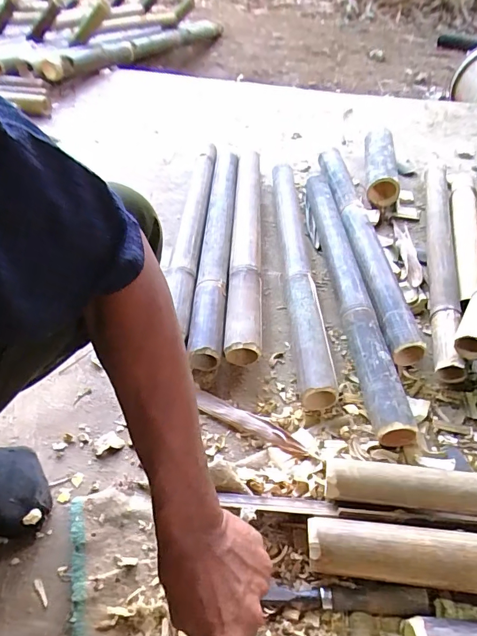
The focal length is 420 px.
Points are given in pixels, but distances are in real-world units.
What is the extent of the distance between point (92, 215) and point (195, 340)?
0.367 meters

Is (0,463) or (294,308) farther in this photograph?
(294,308)

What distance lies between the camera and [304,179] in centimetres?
104.3

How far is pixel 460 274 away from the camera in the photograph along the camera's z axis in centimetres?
71.6

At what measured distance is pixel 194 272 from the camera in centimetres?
74.5

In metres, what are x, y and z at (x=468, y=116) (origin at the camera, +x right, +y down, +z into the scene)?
(0.671, -0.586, 1.213)

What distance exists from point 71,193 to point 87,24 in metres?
1.773

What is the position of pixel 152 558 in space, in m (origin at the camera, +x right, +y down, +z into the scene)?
(-0.101, 0.280, 0.484)

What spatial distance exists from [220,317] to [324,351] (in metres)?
0.173

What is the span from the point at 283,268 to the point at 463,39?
6.913 ft

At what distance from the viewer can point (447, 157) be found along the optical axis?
1.030 meters

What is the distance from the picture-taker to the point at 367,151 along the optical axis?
1025 mm

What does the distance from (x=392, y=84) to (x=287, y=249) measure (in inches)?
61.03

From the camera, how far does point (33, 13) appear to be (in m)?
1.623

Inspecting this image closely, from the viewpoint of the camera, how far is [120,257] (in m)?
0.301

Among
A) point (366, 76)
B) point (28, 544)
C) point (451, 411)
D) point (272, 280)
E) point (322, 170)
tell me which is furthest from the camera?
point (366, 76)

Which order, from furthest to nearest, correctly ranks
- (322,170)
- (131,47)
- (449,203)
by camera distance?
(131,47), (322,170), (449,203)

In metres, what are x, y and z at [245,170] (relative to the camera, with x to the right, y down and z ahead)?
(0.017, -0.338, 0.954)

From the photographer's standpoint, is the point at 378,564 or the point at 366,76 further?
the point at 366,76

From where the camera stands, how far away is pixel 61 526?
51.0 cm

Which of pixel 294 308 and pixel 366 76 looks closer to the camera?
pixel 294 308

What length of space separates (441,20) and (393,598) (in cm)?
268.2

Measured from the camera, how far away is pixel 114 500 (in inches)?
20.35
